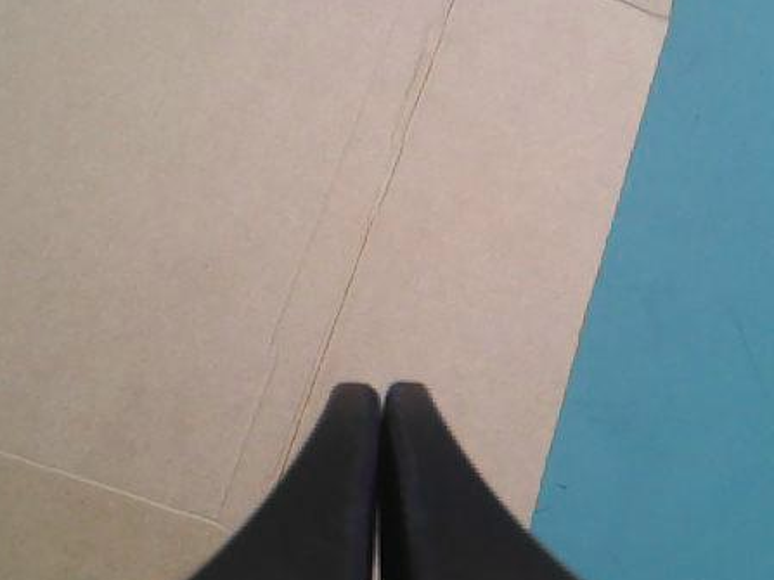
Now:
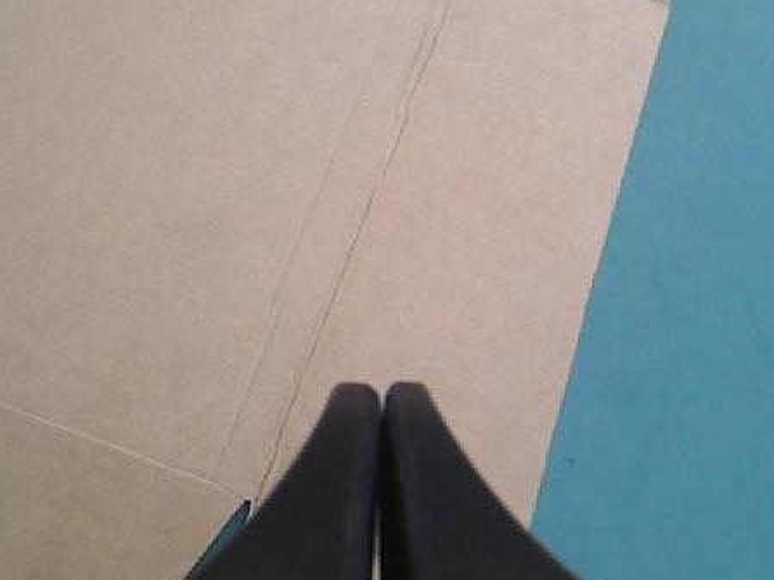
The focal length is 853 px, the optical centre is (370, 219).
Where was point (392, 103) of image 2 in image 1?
[387, 133]
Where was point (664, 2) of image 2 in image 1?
[663, 17]
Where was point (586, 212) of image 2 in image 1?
[581, 238]
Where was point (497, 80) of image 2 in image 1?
[493, 105]
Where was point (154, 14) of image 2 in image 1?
[147, 51]
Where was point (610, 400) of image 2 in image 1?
[603, 428]
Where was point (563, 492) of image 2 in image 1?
[557, 521]
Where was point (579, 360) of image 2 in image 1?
[573, 390]
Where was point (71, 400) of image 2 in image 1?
[78, 449]
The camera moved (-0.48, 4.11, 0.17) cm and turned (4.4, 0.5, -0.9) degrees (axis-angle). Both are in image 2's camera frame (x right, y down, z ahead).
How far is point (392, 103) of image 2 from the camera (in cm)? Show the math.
Match in image 1: (387, 133)
Lens distortion: small
Corrected for the turn = (387, 133) rotated by (-4.4, -0.5, 0.9) degrees = (380, 199)
Disparity in y = 199 - 103 = 96 px
Pixels from centre = 199 - 219 = -20 px
Depth = (focal length * move down - pixels from centre * move ahead) / disparity = (853 * 4.11 - (-20) * 0.17) / 96 = (3505.83 - (-3.4)) / 96 = 3509.23 / 96 = 36.6 cm
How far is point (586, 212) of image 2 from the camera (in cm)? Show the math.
Match in image 1: (581, 238)
Lens distortion: small
Corrected for the turn = (581, 238) rotated by (-4.4, -0.5, 0.9) degrees = (573, 307)
Disparity in y = 307 - 212 = 95 px
Pixels from centre = 307 - 219 = 88 px
Depth = (focal length * move down - pixels from centre * move ahead) / disparity = (853 * 4.11 - 88 * 0.17) / 95 = (3505.83 - 14.96) / 95 = 3490.87 / 95 = 36.7 cm
